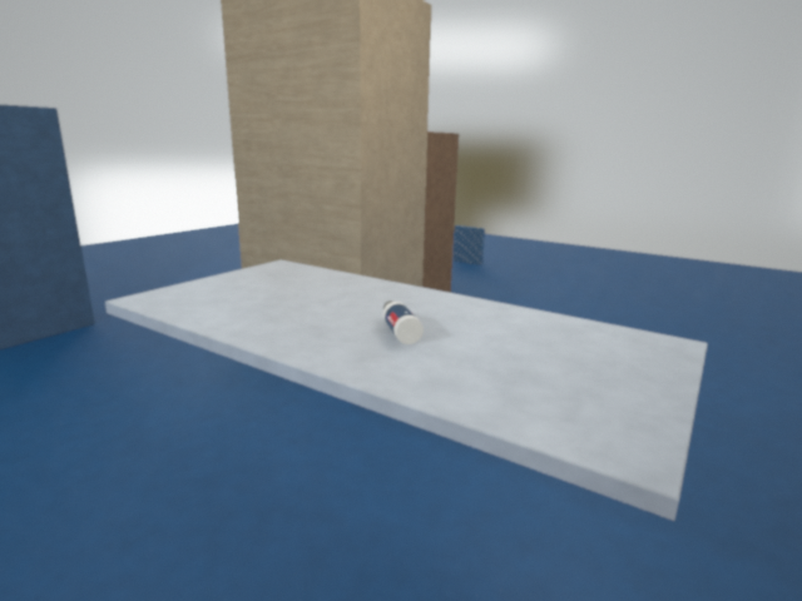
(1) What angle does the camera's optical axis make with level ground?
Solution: roughly 18°
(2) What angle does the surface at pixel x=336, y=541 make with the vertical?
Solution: roughly 90°
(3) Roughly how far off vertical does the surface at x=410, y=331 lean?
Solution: roughly 0°
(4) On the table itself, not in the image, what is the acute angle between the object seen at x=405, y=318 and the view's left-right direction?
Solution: roughly 74°
